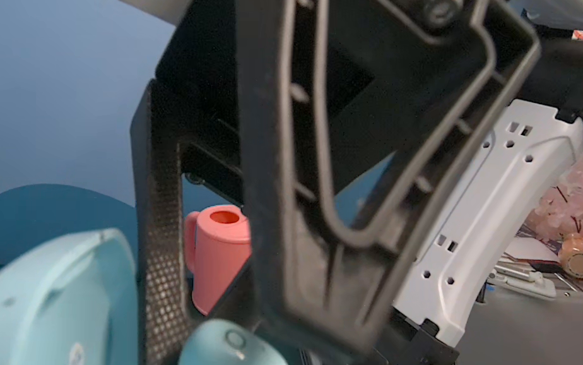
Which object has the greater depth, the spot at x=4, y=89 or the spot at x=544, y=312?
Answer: the spot at x=544, y=312
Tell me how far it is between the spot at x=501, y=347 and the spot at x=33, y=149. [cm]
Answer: 68.4 centimetres
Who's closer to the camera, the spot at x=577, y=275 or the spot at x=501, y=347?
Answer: the spot at x=501, y=347
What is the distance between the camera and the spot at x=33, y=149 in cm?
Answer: 52.6 centimetres
